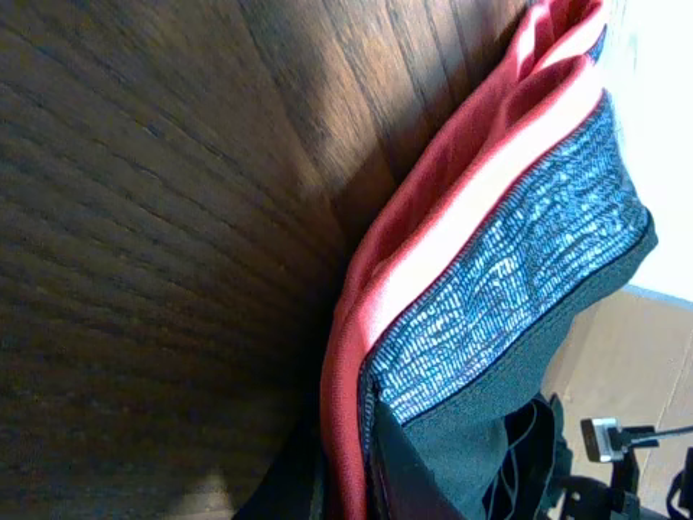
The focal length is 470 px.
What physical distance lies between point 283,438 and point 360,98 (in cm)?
7.6

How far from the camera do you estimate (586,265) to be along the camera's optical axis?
0.435 ft

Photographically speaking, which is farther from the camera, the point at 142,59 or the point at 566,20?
the point at 566,20

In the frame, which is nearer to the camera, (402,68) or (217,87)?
(217,87)

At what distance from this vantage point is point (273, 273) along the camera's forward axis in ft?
0.285

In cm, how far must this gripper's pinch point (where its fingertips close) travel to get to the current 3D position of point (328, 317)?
2.4

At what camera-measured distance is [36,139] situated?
0.048 m

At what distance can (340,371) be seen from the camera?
0.088 m

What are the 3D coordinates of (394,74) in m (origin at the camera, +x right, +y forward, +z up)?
(0.010, 0.100, 0.040)

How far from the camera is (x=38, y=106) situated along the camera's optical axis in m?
0.048

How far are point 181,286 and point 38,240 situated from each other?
0.022 metres

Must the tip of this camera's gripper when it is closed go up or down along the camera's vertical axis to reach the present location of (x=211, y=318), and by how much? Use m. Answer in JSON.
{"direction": "up", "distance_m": 0.024}

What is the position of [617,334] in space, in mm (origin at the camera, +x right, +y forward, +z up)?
(590, 1015, -162)

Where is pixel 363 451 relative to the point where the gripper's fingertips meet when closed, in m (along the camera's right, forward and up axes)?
(0.004, -0.014, 0.001)

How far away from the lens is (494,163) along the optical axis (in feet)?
0.357

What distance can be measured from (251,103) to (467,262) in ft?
0.209

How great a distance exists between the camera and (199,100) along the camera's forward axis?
0.063 metres

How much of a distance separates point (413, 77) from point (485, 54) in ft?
0.143

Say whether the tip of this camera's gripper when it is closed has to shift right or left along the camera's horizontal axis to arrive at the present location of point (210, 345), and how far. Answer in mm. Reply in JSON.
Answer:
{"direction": "left", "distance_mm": 22}

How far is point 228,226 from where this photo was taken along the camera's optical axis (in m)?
0.074

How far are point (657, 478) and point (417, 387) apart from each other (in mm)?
855

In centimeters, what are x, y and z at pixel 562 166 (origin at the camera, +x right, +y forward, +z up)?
(5.5, 12.0, 2.4)

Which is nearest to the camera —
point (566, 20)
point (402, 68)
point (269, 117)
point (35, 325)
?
point (35, 325)

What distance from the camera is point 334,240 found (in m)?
0.100

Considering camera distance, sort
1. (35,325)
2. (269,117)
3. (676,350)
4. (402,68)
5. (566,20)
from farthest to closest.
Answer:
(676,350) → (566,20) → (402,68) → (269,117) → (35,325)

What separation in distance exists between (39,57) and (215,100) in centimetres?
2.3

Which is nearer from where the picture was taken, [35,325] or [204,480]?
[35,325]
